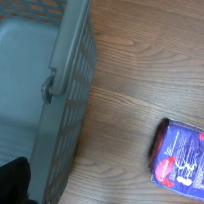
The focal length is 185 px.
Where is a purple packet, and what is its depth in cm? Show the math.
Position in the image: (187, 160)
Endpoints: (174, 191), (194, 126)
Apparent size = √((194 - 174)² + (191 - 126)²) = 68 px
Actual size ≈ 13.0 cm
Depth = focal length × actual size / apparent size = 185 × 13.0 / 68 = 35.4 cm
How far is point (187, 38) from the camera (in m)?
0.413
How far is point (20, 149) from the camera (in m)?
0.410
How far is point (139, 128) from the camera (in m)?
0.409
